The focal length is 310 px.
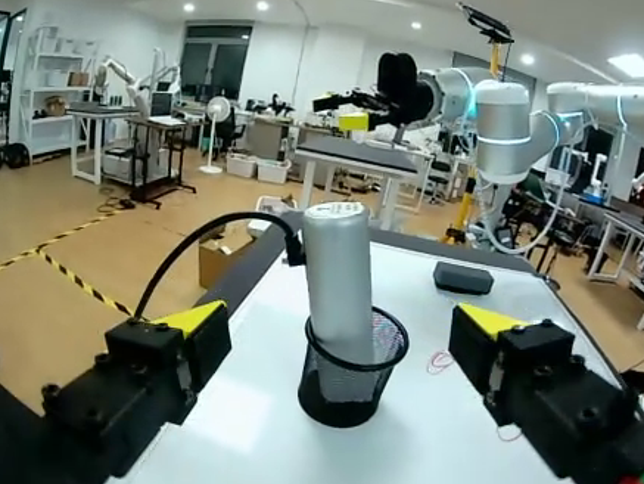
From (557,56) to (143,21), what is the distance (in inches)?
263.72

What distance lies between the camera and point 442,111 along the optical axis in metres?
0.475

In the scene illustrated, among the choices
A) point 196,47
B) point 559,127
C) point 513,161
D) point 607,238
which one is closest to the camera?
point 513,161

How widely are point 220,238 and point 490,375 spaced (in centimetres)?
170.6

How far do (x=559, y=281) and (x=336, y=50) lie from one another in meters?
4.645

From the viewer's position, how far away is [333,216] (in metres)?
0.211

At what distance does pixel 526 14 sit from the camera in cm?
214.1

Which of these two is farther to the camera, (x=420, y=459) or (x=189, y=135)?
(x=189, y=135)

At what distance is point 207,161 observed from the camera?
431.4 centimetres

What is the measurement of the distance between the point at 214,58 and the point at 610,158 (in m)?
7.479

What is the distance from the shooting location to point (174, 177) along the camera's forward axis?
310.9 centimetres

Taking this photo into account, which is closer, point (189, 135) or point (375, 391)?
point (375, 391)

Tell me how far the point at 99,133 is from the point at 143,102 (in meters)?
0.609

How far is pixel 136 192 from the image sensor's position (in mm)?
2493

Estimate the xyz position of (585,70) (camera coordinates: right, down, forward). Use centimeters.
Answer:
(379.7, -232.6, 272.7)

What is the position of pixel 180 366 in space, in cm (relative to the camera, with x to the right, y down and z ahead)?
(-4.0, 3.6, 7.6)

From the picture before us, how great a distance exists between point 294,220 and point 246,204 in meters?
2.384

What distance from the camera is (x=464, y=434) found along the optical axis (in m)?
0.250

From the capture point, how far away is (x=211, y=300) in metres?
0.413

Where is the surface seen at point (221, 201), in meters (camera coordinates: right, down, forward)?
(-0.991, -0.379, 2.942)

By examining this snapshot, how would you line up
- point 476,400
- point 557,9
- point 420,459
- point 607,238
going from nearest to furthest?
point 420,459, point 476,400, point 557,9, point 607,238

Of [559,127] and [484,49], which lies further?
[484,49]

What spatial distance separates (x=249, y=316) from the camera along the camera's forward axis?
39.1 centimetres
